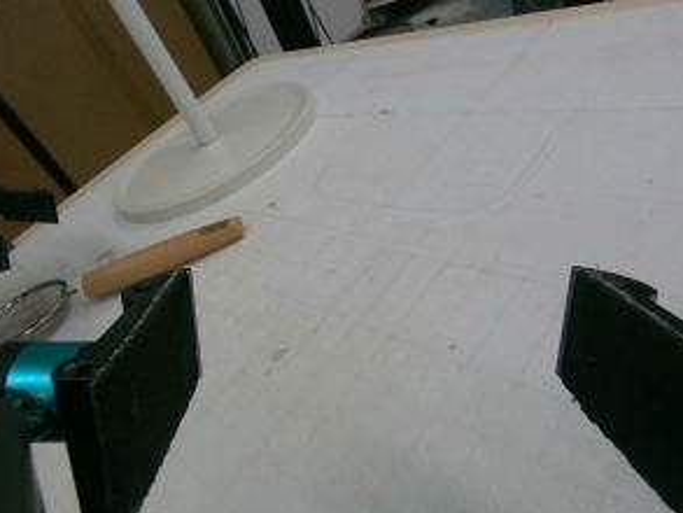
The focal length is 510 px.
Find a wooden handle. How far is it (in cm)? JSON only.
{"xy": [194, 243], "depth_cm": 33.6}
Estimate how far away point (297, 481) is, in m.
0.188
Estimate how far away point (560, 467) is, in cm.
15.4
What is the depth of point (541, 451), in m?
0.160
